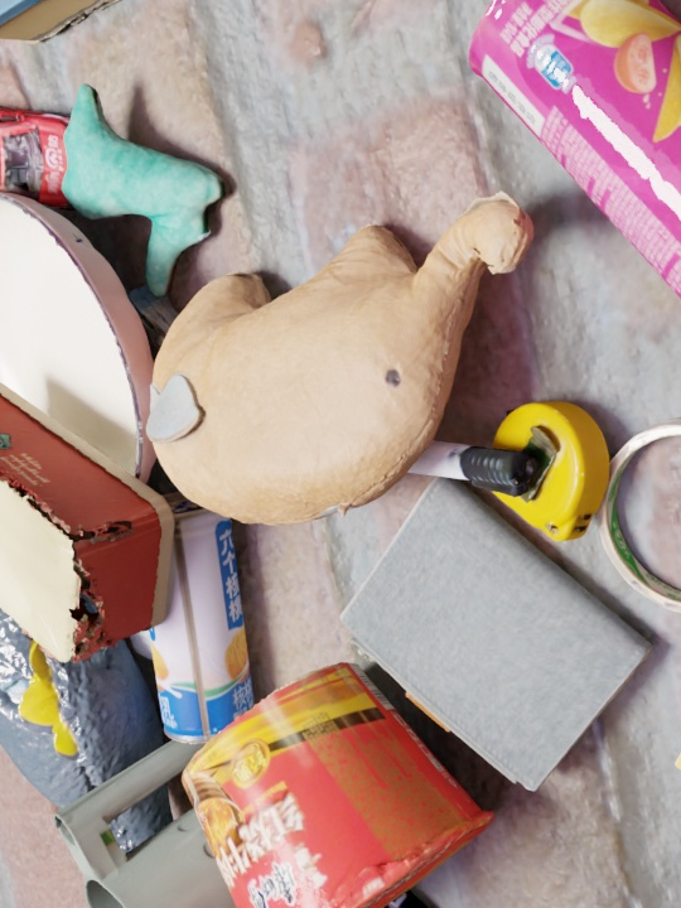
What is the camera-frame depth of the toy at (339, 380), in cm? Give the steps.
Opposite edges: (151, 371), (532, 239)
Physical size across the line of sight ≈ 18.5 cm
Size in the image = √((532 − 151)² + (371 − 239)²) = 403 px
Focal length ≈ 1160 px
Depth = focal length × physical size / size in the image = 1160 × 18.5 / 403 = 53.3 cm
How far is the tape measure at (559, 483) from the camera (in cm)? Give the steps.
Opposite edges: (557, 400), (557, 541)
Physical size across the line of sight ≈ 6.3 cm
Size in the image = 541 − 400 = 141 px
Depth = focal length × physical size / size in the image = 1160 × 6.3 / 141 = 51.8 cm
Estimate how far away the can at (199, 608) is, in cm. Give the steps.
Opposite edges: (177, 505), (206, 740)
Physical size across the line of sight ≈ 13.4 cm
Size in the image = √((206 − 177)² + (740 − 505)²) = 237 px
Depth = focal length × physical size / size in the image = 1160 × 13.4 / 237 = 65.6 cm
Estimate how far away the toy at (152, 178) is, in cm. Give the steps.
Opposite edges: (64, 132), (209, 233)
Physical size across the line of sight ≈ 9.2 cm
Size in the image = √((209 − 64)² + (233 − 132)²) = 177 px
Depth = focal length × physical size / size in the image = 1160 × 9.2 / 177 = 60.3 cm
